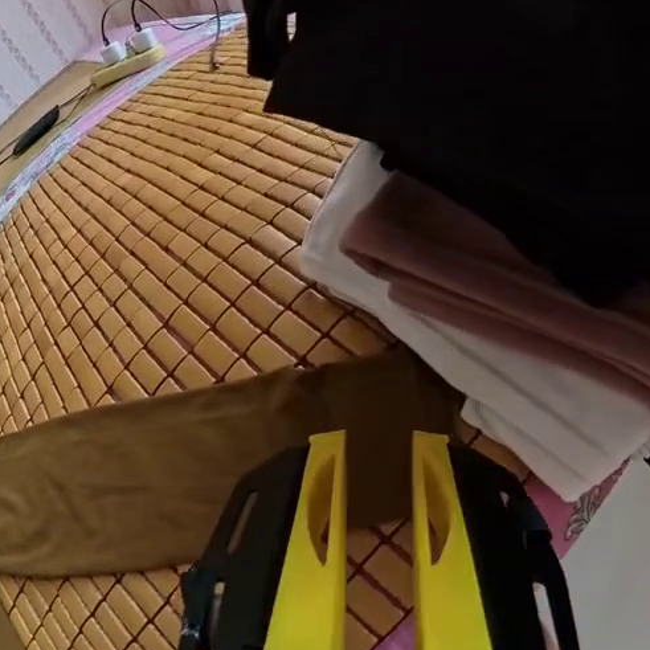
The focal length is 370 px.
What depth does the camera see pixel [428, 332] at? About 19.4cm.
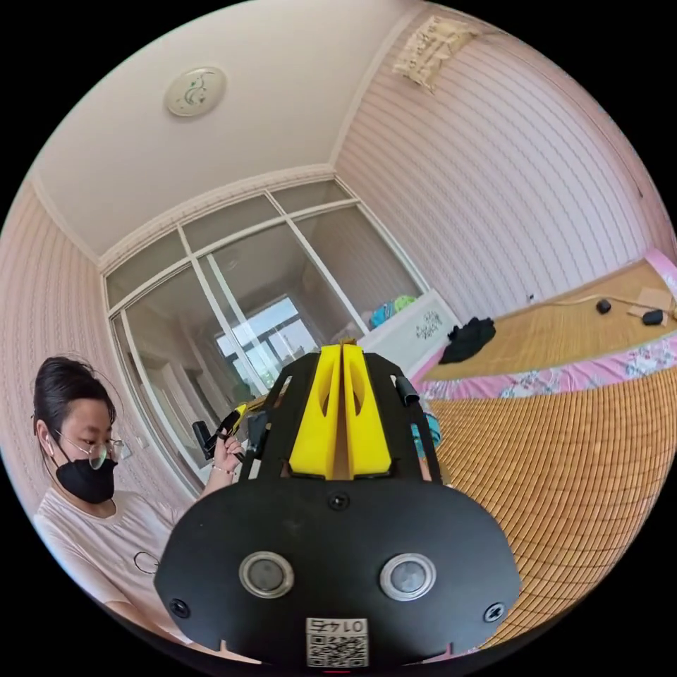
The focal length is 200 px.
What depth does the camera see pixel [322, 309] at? About 182.8cm.
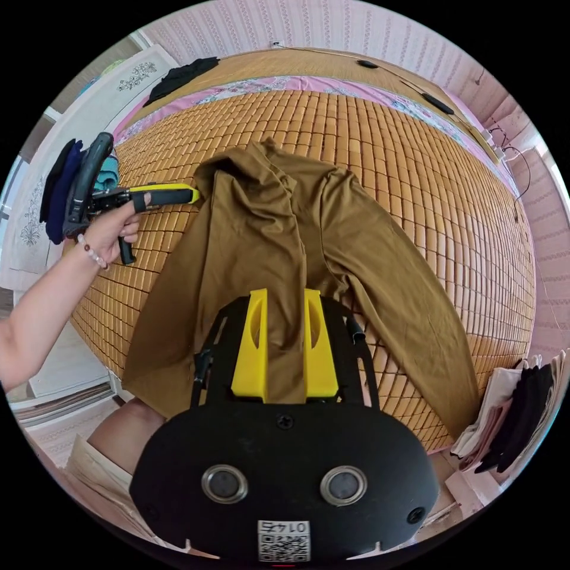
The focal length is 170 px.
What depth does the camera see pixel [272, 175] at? About 21.4cm.
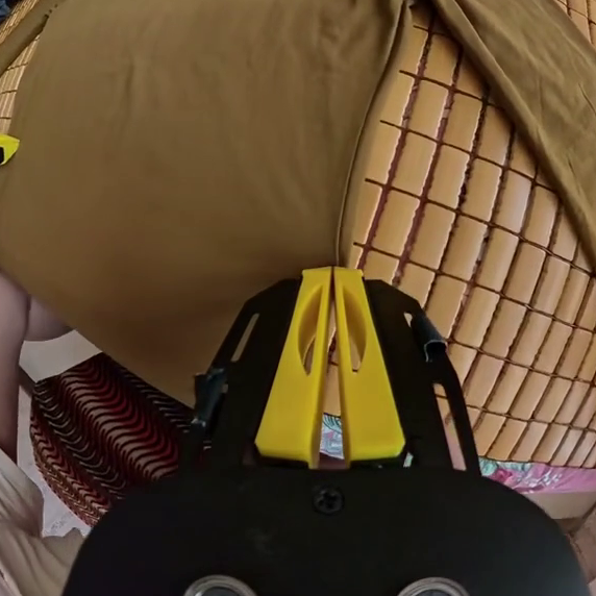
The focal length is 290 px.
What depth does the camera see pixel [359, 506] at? About 4.5cm.
